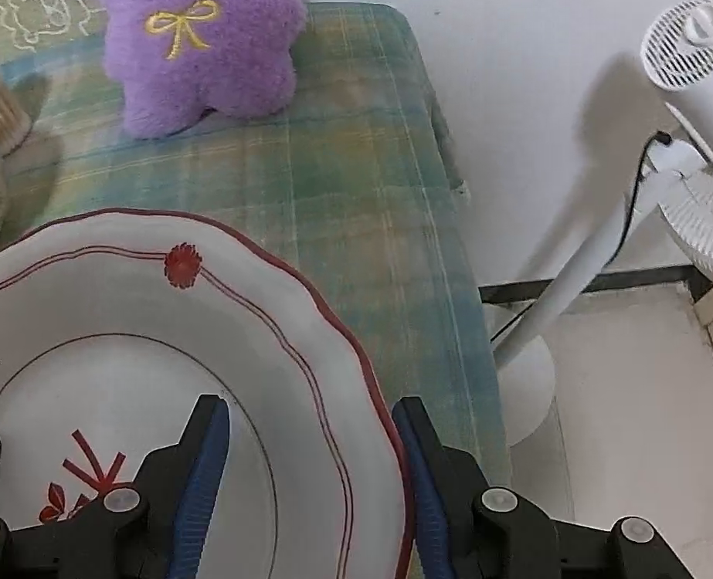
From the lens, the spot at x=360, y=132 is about 0.287 meters away.
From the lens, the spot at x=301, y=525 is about 0.108 meters away.
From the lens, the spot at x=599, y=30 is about 0.407 meters away.
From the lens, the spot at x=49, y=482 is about 0.125 meters away.
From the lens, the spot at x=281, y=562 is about 0.108 meters away.
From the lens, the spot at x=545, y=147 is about 0.577 meters away.
